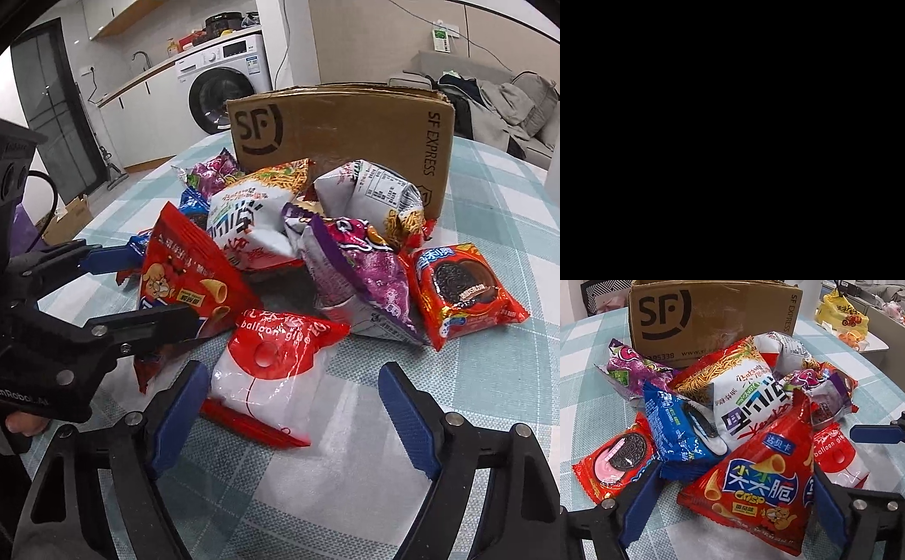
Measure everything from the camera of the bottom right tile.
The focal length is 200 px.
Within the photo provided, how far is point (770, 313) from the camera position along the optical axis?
24.5cm

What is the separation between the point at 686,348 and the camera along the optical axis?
24.1 cm

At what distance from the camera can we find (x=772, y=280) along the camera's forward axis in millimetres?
271

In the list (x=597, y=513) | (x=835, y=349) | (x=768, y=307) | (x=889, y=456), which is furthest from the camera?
(x=835, y=349)

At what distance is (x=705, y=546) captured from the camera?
0.128 m

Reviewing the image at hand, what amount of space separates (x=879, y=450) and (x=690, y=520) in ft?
0.746

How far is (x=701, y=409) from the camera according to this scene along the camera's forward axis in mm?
158

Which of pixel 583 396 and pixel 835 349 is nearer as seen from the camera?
pixel 583 396

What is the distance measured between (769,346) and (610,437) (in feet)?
0.635

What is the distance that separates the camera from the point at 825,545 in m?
0.130

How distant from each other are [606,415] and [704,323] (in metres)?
0.162

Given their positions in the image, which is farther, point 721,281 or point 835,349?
point 835,349

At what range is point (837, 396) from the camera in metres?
0.180

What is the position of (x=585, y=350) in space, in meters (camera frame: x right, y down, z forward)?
(-0.291, -0.132, 0.294)

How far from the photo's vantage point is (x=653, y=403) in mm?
143

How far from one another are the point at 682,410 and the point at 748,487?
2.97 inches

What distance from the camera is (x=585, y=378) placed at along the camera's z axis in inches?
9.45

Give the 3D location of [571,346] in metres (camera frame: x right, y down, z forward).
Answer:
(-0.354, -0.156, 0.306)

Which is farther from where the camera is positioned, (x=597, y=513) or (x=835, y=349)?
(x=835, y=349)

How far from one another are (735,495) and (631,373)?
14.8 cm

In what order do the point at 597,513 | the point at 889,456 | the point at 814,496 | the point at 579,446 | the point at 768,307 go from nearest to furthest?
the point at 597,513, the point at 814,496, the point at 579,446, the point at 889,456, the point at 768,307

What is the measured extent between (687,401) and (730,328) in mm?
140

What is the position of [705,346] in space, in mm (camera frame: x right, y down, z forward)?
(-37, -97, 250)
